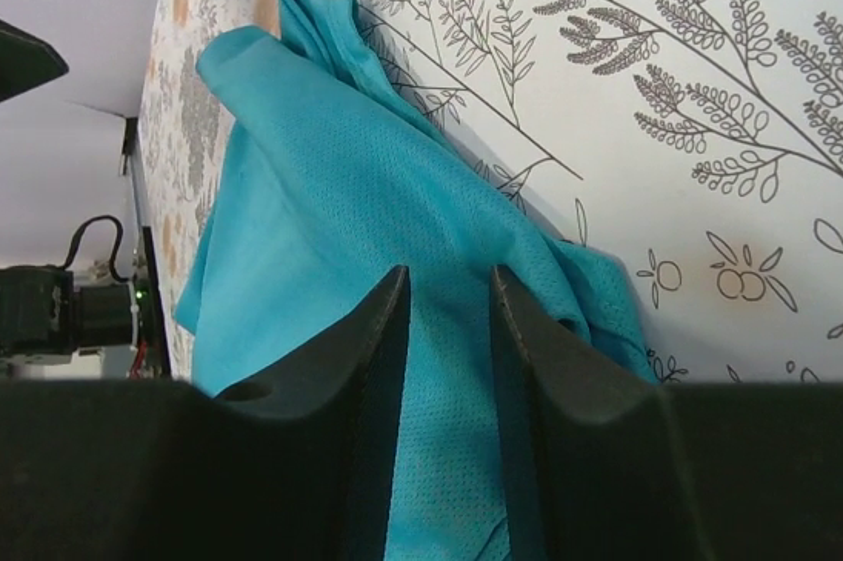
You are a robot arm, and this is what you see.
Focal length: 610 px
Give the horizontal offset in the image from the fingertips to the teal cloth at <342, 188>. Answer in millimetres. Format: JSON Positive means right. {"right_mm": -32}
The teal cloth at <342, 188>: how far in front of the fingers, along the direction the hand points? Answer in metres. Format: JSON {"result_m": 0.04}
